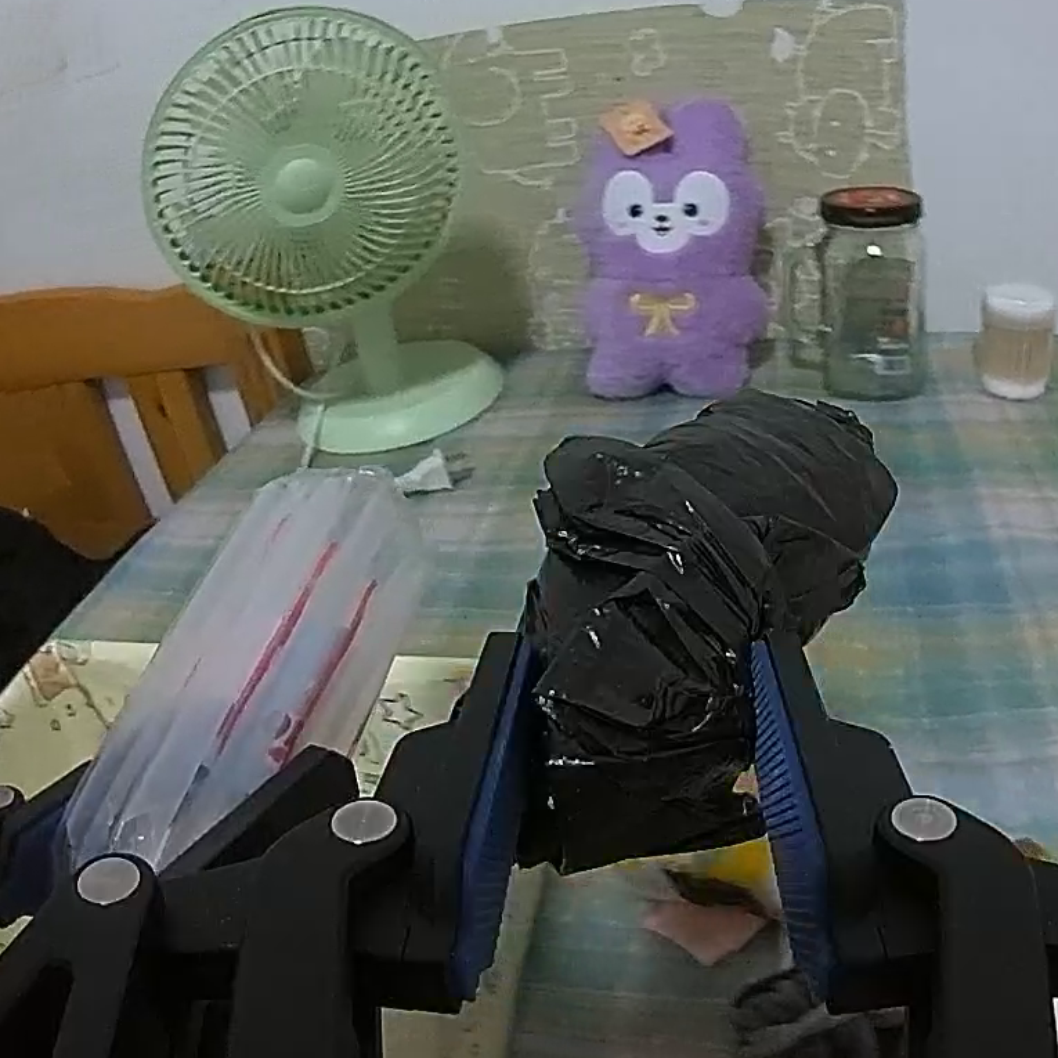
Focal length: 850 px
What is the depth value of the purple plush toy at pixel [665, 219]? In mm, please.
Close to 593 mm.
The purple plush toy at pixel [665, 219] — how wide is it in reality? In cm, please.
Just about 12.2 cm.
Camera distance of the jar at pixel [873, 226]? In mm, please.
I'd estimate 536 mm.
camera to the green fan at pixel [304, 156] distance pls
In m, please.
Close to 0.471 m.
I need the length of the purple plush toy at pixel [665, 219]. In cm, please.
It's 21.5 cm long.
